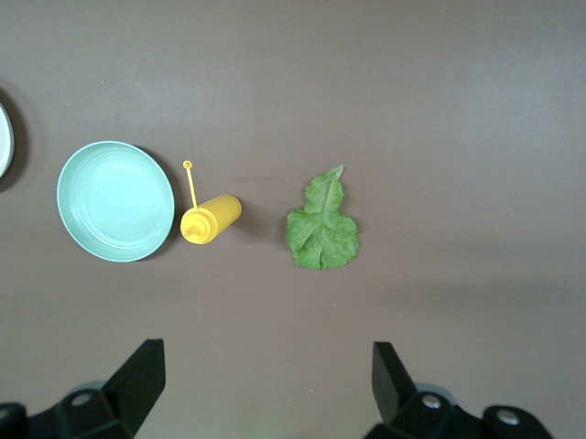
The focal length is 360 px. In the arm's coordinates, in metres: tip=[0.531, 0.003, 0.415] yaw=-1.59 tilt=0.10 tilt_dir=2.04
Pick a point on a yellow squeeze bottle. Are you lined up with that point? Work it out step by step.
Yellow squeeze bottle: at (204, 221)
Going straight down, the gripper lands at: (308, 216)
Offset right in the image ≈ -0.121 m
Offset up in the image ≈ 0.016 m
Image right, in the arm's axes = (cos(yaw), sin(yaw)) = (cos(-1.59), sin(-1.59)) = (-0.019, -1.000)
Image up, in the arm's axes = (-sin(yaw), cos(yaw)) = (1.000, -0.019)
Move = offset right · image right + offset up · image up = -0.121 · (-0.019, -1.000) + 0.016 · (1.000, -0.019) = (0.018, 0.121) m
Target = tip + move = (0.531, 0.003) + (0.018, 0.121) = (0.549, 0.124) m
Length of the move = √(0.018² + 0.121²) = 0.122 m
Lined up (within 0.02 m)? 0.122 ≥ 0.02, so no
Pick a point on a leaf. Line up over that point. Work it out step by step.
Leaf: at (322, 235)
Going straight down, the gripper lands at: (308, 216)
Offset right in the image ≈ 0.022 m
Offset up in the image ≈ -0.031 m
Image right, in the arm's axes = (cos(yaw), sin(yaw)) = (cos(-1.59), sin(-1.59)) = (-0.019, -1.000)
Image up, in the arm's axes = (-sin(yaw), cos(yaw)) = (1.000, -0.019)
Move = offset right · image right + offset up · image up = 0.022 · (-0.019, -1.000) + (-0.031) · (1.000, -0.019) = (-0.031, -0.021) m
Target = tip + move = (0.531, 0.003) + (-0.031, -0.021) = (0.500, -0.018) m
Length of the move = √((-0.031)² + (-0.021)²) = 0.037 m
Lined up to begin with (within 0.02 m)? 0.037 ≥ 0.02, so no
